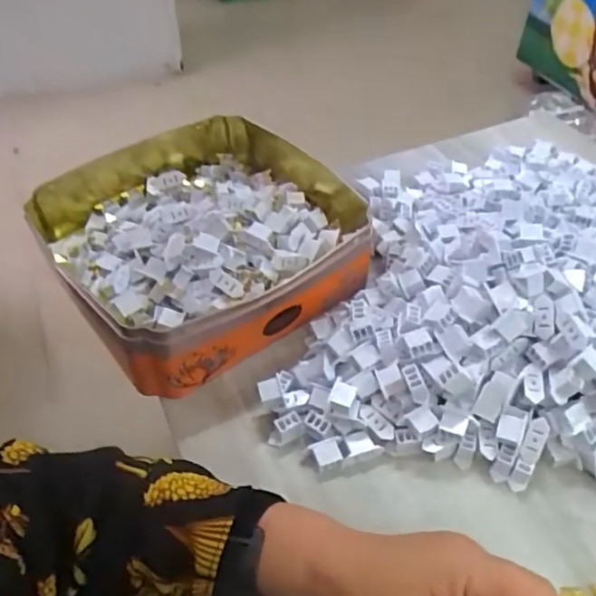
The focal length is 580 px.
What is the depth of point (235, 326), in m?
0.535
